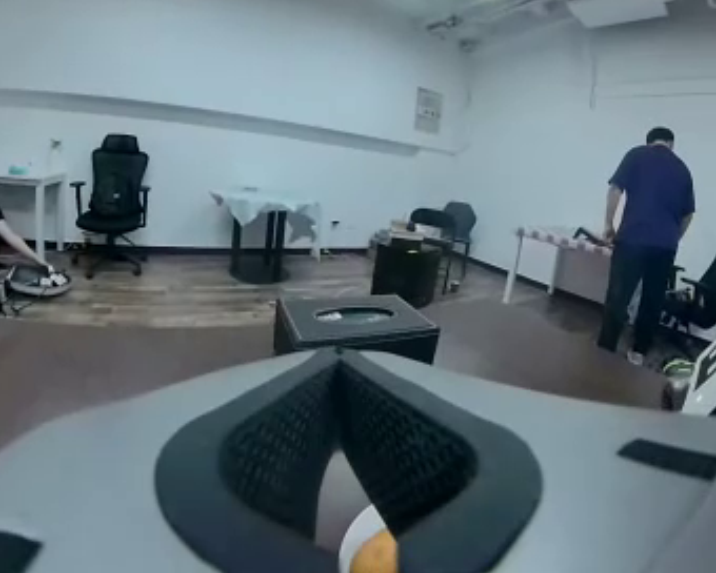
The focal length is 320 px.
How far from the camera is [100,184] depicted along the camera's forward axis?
231.3cm

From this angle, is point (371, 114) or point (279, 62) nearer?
point (279, 62)

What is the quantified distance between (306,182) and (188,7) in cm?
234.1

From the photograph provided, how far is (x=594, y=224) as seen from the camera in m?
3.061

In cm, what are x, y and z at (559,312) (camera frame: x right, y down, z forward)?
(202.7, 35.4, 307.8)

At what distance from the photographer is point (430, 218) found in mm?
3082

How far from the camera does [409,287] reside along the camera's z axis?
2.785m

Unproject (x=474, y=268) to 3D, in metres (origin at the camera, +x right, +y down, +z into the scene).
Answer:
(1.568, -0.197, 4.243)

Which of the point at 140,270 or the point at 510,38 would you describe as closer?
the point at 140,270

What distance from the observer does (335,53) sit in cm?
300.6

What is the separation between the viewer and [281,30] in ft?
8.571

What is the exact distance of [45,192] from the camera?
2.188 m

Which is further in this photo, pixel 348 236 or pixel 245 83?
pixel 348 236

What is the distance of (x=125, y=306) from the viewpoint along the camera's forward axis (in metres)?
1.989

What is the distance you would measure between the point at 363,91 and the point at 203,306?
3019mm

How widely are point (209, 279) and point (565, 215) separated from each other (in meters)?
3.831

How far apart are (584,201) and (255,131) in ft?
12.281

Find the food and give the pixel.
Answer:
[375,569]
